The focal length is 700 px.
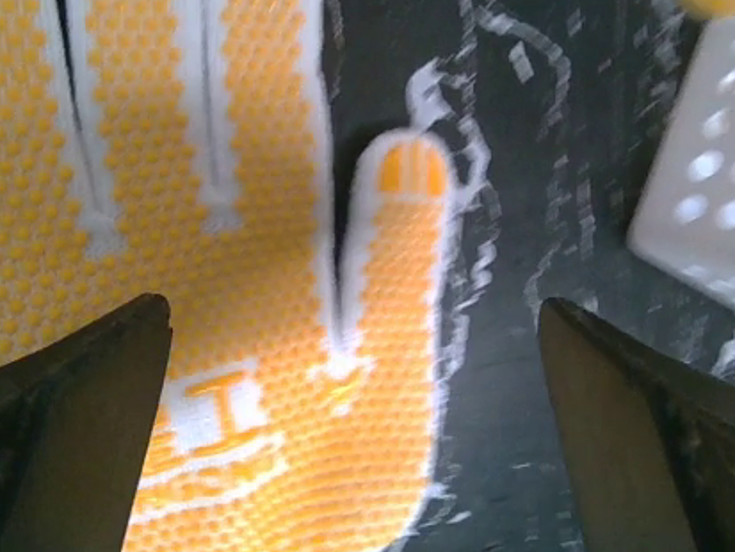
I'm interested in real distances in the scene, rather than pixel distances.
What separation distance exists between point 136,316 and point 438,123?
103 millimetres

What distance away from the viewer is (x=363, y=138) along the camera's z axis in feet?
0.60

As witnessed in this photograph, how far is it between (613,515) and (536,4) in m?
0.15

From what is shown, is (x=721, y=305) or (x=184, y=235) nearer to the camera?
(x=184, y=235)

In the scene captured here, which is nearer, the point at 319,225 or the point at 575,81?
the point at 319,225

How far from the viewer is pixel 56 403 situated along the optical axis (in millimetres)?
97

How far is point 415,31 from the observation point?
186mm

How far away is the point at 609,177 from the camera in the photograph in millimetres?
230

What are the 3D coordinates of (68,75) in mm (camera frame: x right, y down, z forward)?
(-64, -43, 146)

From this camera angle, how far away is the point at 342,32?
17.5cm

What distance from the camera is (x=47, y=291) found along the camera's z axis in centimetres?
15.0

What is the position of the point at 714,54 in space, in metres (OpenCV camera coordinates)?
(0.115, -0.074, 0.227)

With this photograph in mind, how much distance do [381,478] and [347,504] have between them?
12 millimetres

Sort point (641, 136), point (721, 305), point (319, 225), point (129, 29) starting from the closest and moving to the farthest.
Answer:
point (129, 29), point (319, 225), point (641, 136), point (721, 305)

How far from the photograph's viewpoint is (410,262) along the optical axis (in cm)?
19.2

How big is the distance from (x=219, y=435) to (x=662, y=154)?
168mm

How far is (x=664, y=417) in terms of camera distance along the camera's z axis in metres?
0.09

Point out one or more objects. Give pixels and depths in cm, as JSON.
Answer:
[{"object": "yellow-dotted glove", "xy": [157, 235], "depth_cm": 15.9}]
